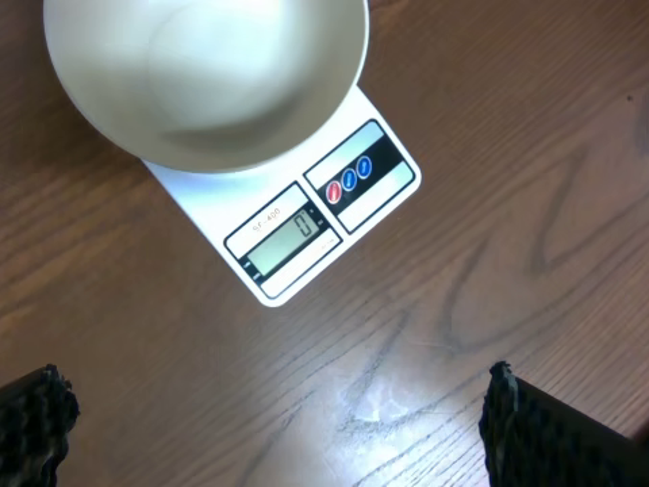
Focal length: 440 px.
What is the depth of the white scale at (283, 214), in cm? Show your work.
Actual span ~ 15.1 cm
Opposite edges: (209, 239), (370, 103)
Span in pixels = sqrt((370 - 209)**2 + (239 - 103)**2) = 211 px
Depth = focal length * actual span / span in pixels = 440 * 15.1 / 211 = 31.5 cm
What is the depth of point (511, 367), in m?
0.338
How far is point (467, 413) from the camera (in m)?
0.334
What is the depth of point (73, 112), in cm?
31.8
